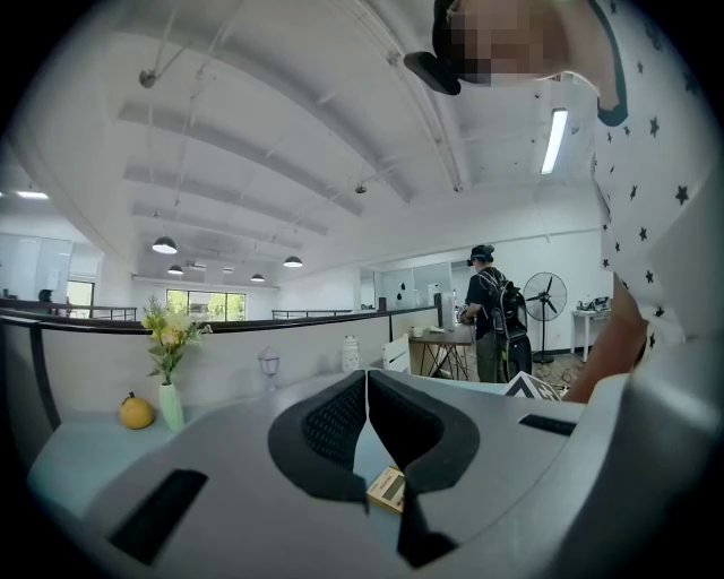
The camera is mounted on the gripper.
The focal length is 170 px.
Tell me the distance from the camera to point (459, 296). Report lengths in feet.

about 16.0 ft

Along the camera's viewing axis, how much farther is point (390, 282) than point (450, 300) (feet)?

about 2.6 ft

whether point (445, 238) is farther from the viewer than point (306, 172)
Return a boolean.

true

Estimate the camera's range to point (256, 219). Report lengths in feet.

about 13.5 ft

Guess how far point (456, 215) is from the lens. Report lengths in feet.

about 10.9 ft

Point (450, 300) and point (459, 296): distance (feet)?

about 2.1 ft

